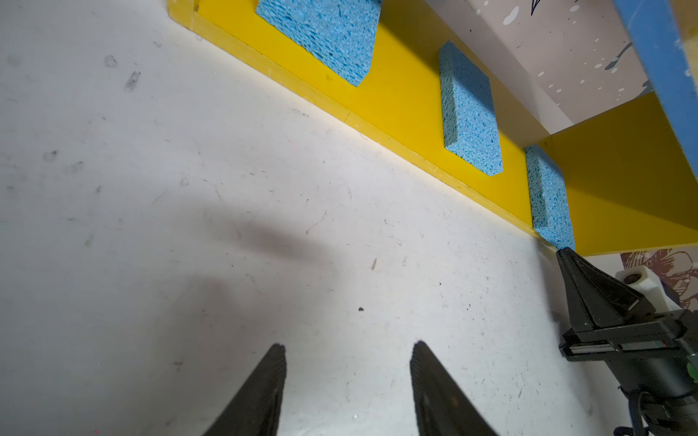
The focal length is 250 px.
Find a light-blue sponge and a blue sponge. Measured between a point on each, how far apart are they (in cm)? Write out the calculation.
Light-blue sponge: at (546, 188), depth ~ 30.8 cm
Blue sponge: at (471, 132), depth ~ 23.1 cm
Offset across the image ~ 14.0 cm
Depth offset = 30.8 - 23.1 = 7.7 cm
Distance = sqrt(offset across the image**2 + depth offset**2) = sqrt(14.0**2 + 7.7**2) = 16.0 cm
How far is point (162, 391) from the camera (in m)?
0.096
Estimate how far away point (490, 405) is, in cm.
19.5
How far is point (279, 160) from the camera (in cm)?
14.6
